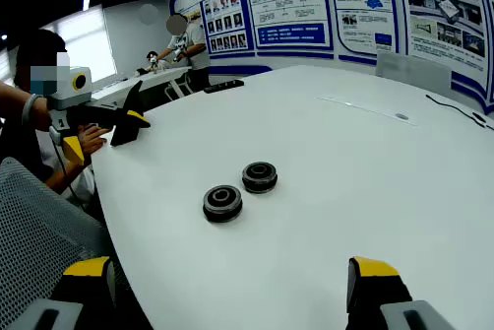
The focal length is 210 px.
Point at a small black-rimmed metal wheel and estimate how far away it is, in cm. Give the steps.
Location: (221, 201)
Opposite edges: (204, 203), (241, 203)
Size in the image = 241 − 204 = 37 px
Actual size ≈ 4.0 cm
Distance = focal length × actual size / size in the image = 210 × 4.0 / 37 = 22.7 cm
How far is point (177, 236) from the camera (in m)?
0.206
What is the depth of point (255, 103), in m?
0.547
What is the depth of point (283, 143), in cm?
34.3
